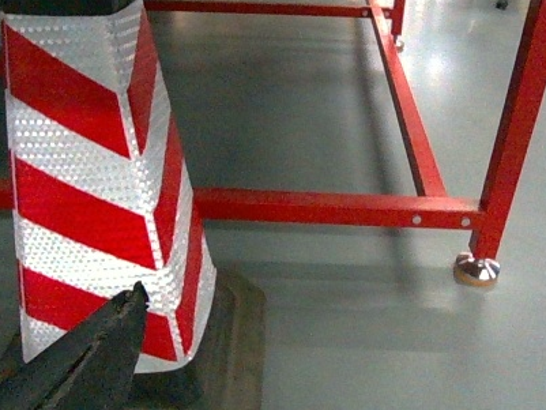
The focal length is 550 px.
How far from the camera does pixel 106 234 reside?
1.848 feet

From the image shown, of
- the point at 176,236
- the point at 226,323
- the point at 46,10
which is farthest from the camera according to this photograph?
the point at 226,323

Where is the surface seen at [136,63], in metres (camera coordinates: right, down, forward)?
(-0.130, -0.136, 0.524)

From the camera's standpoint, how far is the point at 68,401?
0.077 m

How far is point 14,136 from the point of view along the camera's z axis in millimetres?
519

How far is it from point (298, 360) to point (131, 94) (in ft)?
1.498

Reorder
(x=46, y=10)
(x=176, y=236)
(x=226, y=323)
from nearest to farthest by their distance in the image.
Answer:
(x=46, y=10)
(x=176, y=236)
(x=226, y=323)

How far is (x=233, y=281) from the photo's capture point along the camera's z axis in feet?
2.870

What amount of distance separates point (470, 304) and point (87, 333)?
87.3cm

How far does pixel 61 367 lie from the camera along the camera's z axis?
0.080 m

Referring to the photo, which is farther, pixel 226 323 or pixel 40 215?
pixel 226 323

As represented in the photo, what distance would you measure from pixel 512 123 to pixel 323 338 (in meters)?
0.417

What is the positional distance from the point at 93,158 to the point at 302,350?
16.98 inches

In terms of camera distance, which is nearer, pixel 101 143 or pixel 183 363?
pixel 101 143

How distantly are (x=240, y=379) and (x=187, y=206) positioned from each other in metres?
0.242

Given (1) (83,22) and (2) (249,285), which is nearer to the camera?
(1) (83,22)

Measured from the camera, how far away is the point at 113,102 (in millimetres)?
501

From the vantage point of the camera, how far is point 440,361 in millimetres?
786

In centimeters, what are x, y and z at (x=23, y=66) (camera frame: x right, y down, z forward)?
(-22.0, -12.4, 48.9)

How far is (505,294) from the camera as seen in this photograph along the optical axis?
0.890 m

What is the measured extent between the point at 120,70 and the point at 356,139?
899 millimetres

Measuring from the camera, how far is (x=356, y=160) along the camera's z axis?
48.86 inches

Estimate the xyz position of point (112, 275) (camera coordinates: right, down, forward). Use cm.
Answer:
(-16.8, 7.4, 58.6)
